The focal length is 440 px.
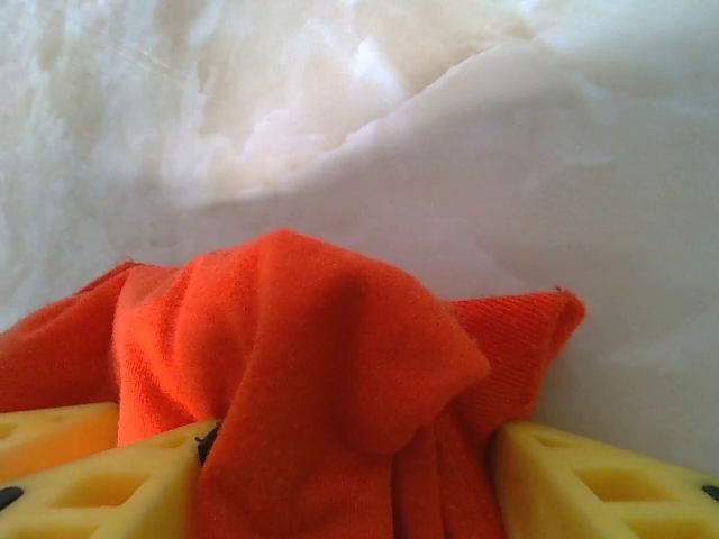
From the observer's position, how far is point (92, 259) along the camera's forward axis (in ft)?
0.68

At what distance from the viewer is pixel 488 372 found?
79mm

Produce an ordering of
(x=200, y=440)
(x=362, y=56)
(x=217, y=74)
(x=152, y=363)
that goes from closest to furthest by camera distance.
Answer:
(x=200, y=440)
(x=152, y=363)
(x=362, y=56)
(x=217, y=74)

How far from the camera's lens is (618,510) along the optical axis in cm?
5.8

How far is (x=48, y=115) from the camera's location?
0.25 meters

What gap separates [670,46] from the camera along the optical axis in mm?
84

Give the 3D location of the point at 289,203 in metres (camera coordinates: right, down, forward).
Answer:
(-0.022, -0.022, 0.138)

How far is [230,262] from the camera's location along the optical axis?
9.5 centimetres

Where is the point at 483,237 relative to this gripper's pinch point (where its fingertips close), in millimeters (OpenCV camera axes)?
(28, -44, 9)

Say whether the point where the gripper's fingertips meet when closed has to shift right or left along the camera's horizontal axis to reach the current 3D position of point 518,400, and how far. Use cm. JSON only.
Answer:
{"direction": "right", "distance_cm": 3.0}

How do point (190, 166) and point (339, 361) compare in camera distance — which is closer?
point (339, 361)

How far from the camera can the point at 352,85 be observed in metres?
0.13

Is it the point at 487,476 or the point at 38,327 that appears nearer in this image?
the point at 487,476

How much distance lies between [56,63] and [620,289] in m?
0.31

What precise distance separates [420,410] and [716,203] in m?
0.07

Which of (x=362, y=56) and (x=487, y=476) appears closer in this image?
(x=487, y=476)

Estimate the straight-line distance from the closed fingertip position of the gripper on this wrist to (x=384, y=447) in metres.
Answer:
0.01

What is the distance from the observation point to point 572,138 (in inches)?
3.66

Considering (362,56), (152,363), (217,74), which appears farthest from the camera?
(217,74)

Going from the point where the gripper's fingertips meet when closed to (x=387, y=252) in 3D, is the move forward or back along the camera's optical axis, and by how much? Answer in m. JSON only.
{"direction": "forward", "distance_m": 0.024}

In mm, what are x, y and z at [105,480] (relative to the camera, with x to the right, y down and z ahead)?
(-41, 33, 71)

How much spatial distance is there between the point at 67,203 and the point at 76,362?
0.13 metres

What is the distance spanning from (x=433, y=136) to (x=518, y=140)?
2.2 cm

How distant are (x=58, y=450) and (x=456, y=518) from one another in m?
0.09

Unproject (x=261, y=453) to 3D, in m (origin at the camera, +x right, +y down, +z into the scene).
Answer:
(-0.017, 0.031, 0.076)

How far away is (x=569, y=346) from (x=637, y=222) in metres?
0.03

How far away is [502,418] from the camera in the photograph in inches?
3.43
